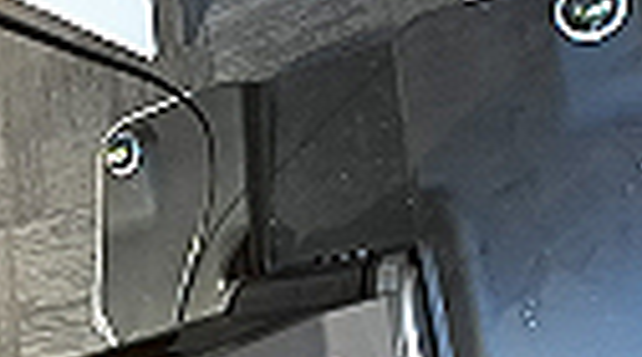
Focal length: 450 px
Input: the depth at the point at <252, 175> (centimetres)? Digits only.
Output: 51.8
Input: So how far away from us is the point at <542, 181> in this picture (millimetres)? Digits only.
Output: 387
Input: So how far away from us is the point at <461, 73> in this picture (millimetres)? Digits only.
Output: 441
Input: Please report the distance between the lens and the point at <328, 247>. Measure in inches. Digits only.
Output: 18.7
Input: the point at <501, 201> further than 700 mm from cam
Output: No.
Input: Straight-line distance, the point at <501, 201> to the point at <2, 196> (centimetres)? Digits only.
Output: 115.5
